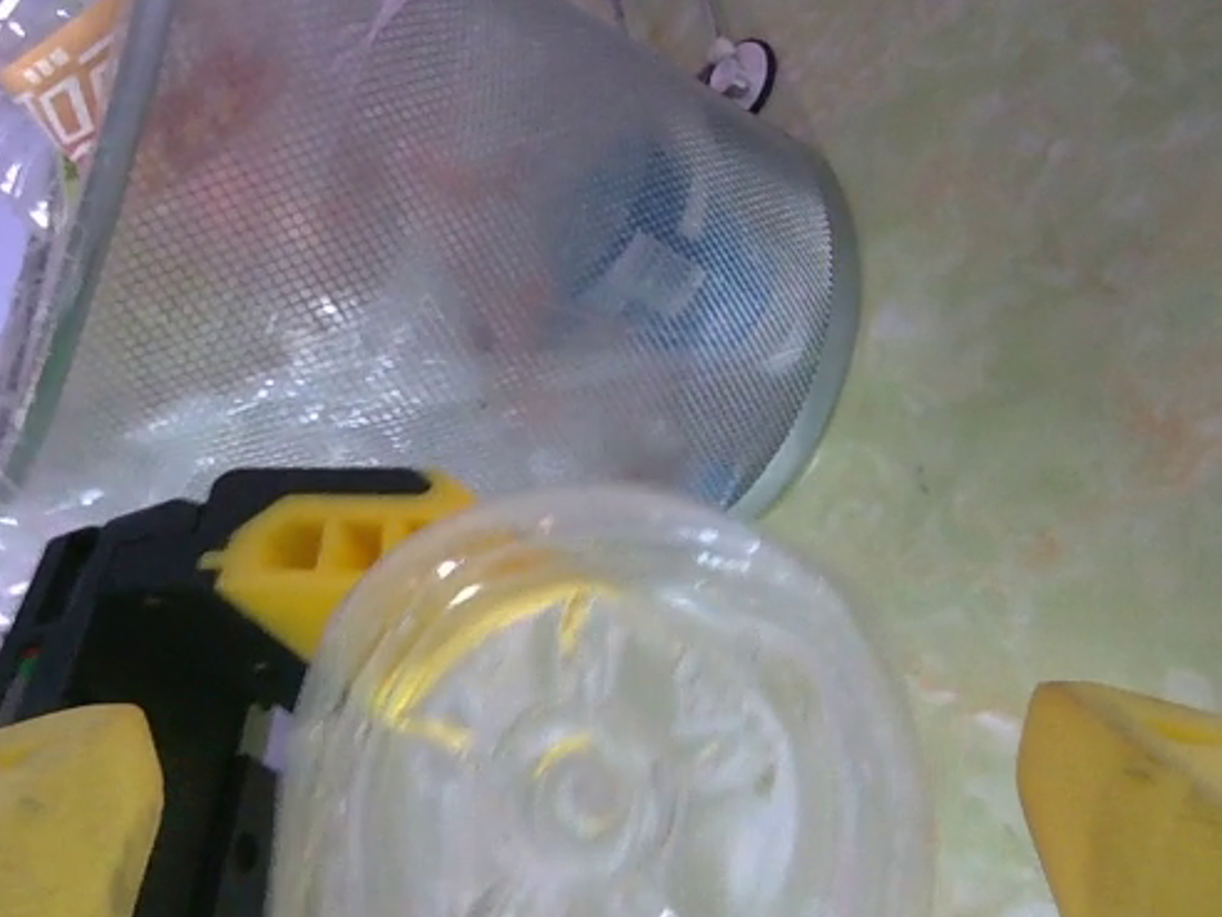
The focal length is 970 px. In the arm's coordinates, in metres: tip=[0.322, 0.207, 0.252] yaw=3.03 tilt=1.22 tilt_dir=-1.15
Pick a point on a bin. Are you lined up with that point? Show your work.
Bin: at (512, 237)
Going straight down, the gripper lands: right of the picture
Error right in the picture ≈ -0.128 m
Error up in the picture ≈ 0.167 m
Picture right, in the arm's axes = (cos(yaw), sin(yaw)) = (cos(3.03), sin(3.03)) = (-0.994, 0.111)
Picture up, in the arm's axes = (-sin(yaw), cos(yaw)) = (-0.111, -0.994)
Move = error right × picture right + error up × picture up = -0.128 × (-0.994, 0.111) + 0.167 × (-0.111, -0.994) = (0.109, -0.180) m
Goal = tip + move = (0.322, 0.207) + (0.109, -0.180) = (0.431, 0.027) m
Distance to move = √(0.109² + (-0.180)²) = 0.210 m
Lined up (within 0.02 m)? 0.210 ≥ 0.02, so no
